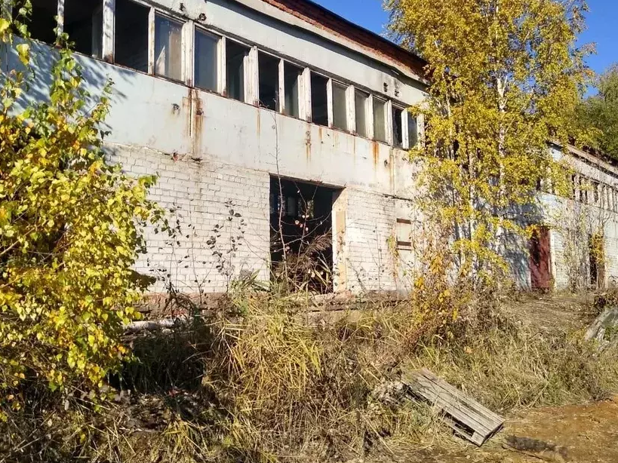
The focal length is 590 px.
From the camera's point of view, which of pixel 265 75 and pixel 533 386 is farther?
pixel 265 75

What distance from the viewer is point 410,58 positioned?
46.8 feet

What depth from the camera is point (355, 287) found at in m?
11.4

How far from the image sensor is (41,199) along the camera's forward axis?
3107mm

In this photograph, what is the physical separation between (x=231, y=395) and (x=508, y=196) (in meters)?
10.7

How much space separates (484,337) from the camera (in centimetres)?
777

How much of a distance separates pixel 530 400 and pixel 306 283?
329 centimetres

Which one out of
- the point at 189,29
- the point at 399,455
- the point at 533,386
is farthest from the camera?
the point at 189,29

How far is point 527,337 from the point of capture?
7964mm

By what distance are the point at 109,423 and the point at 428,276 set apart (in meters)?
4.33

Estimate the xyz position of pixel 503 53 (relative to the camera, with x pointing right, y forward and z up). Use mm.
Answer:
(4551, 13843, 4165)

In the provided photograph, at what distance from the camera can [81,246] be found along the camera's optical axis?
3141 millimetres

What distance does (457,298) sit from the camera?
25.0ft

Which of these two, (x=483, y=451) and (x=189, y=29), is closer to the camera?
(x=483, y=451)

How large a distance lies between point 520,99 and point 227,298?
418 inches

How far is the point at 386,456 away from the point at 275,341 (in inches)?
58.6

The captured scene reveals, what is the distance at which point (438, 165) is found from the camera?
13571 mm

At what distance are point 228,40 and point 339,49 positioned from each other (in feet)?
10.1

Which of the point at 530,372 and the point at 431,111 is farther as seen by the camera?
the point at 431,111

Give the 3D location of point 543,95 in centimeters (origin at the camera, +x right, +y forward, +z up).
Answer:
(556, 1410, 324)

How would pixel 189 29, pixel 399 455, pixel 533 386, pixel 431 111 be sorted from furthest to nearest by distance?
pixel 431 111 > pixel 189 29 > pixel 533 386 > pixel 399 455

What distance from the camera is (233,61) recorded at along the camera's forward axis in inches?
408

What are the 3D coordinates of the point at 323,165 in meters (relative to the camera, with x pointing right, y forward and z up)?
(0.28, 11.46, 1.29)
